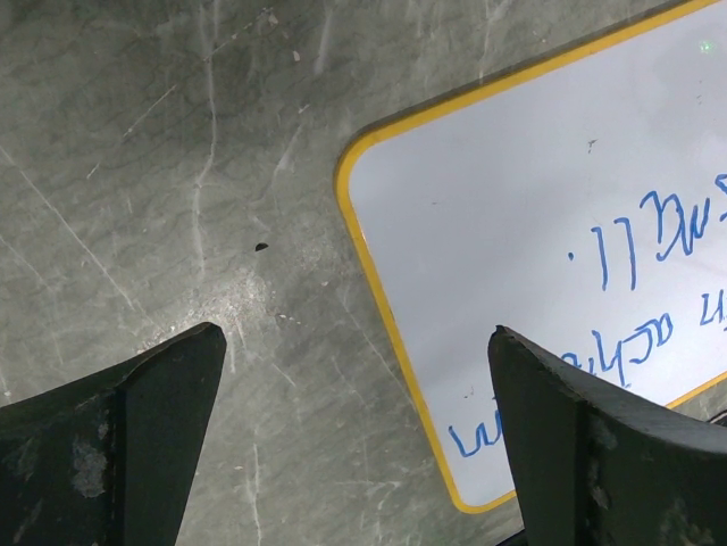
- distance camera to the point at (50,64): 18 cm
- farther object (the point at (135,491) | the point at (318,66)): the point at (318,66)
- Distance (the point at (420,193), the point at (565,223)): 9 cm
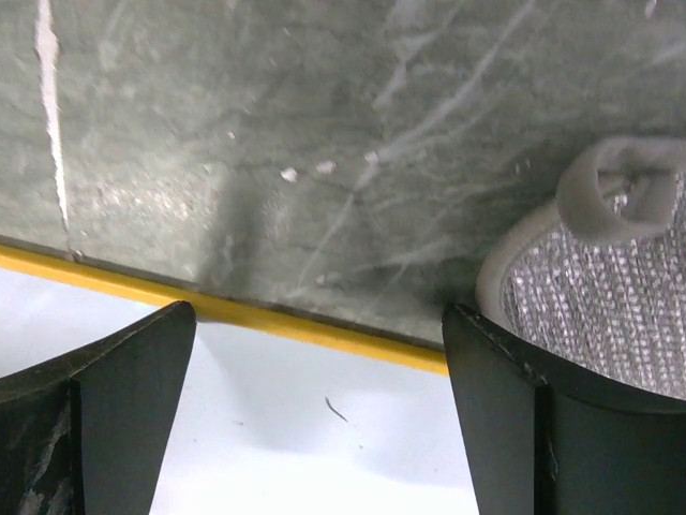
- distance camera to the point at (420,477): 19 cm
- farther object (the point at (84,455) | the point at (174,402)): the point at (174,402)
- Distance (the point at (464,25), the point at (430,230)): 6 cm
